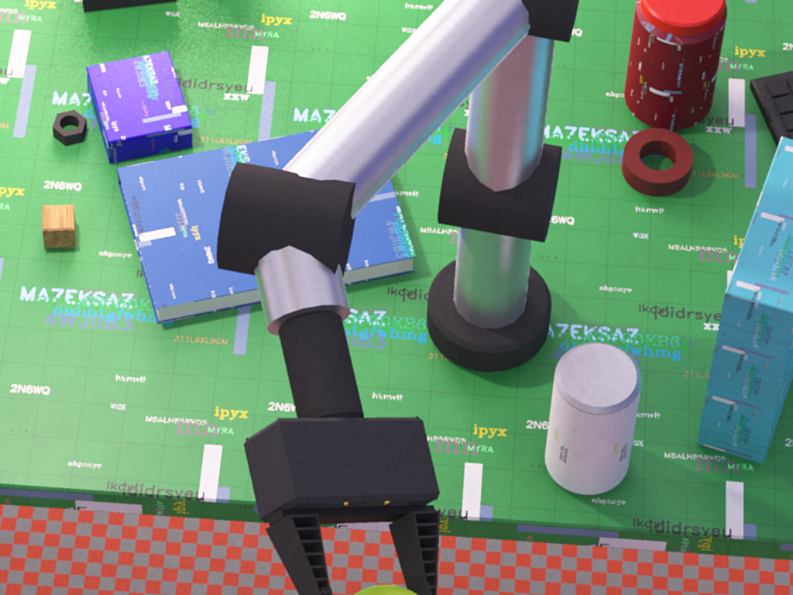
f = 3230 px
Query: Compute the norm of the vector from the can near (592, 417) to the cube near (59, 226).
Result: 0.49 meters
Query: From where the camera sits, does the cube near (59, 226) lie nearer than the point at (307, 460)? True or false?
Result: false
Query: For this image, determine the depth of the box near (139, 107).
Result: 2.70 meters
